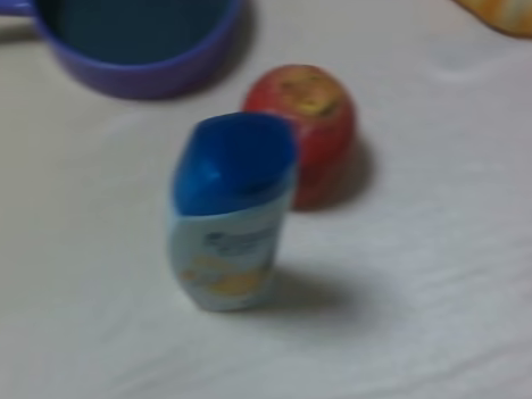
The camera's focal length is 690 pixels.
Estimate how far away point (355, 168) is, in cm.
43.6
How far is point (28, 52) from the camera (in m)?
0.474
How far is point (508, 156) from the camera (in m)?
0.437
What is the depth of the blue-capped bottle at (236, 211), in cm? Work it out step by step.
Actual size ≈ 4.7 cm
Opposite edges: (172, 205), (283, 216)
Apparent size = √((283 - 172)² + (216 - 205)²) = 112 px
Depth = focal length · actual size / apparent size = 690 · 4.7 / 112 = 29.0 cm
